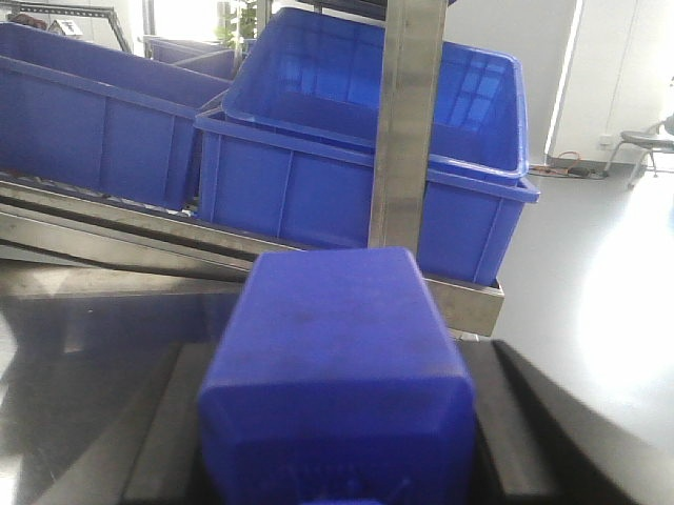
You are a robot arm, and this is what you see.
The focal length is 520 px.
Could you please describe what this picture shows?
A blurry blue object is in the foreground close to the camera, with blue plastic bins on a metal rack behind it and a chair partly visible in the background on the right.
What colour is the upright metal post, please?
The upright metal post is silver-grey.
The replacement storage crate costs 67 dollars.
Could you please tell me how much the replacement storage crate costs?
67 dollars.
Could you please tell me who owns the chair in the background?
I'm sorry, but the photo doesn't show who owns the chair.
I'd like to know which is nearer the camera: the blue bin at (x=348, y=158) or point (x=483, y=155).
The blue bin at (x=348, y=158).
